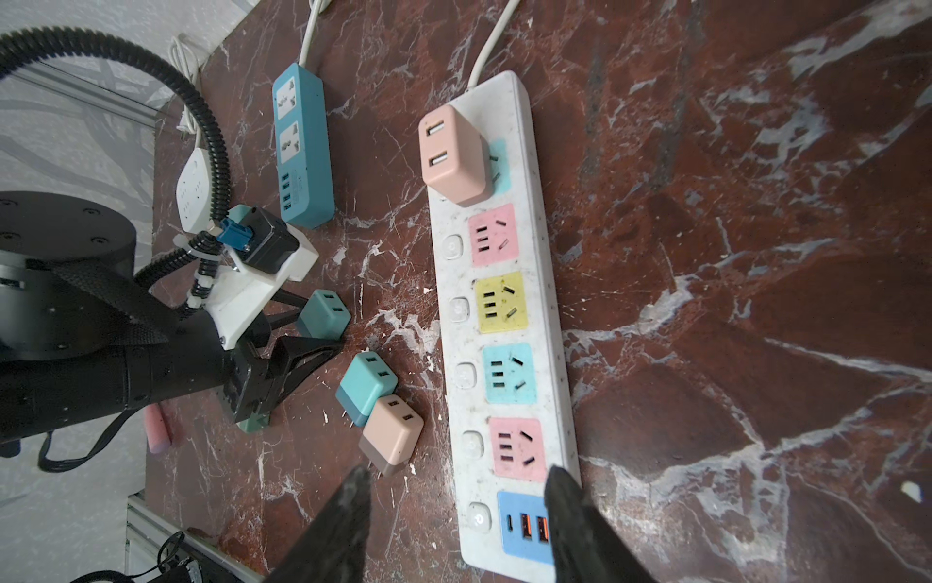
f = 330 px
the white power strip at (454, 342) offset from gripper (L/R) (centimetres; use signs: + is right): 0.3
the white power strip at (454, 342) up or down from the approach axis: down
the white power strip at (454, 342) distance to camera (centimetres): 22.9
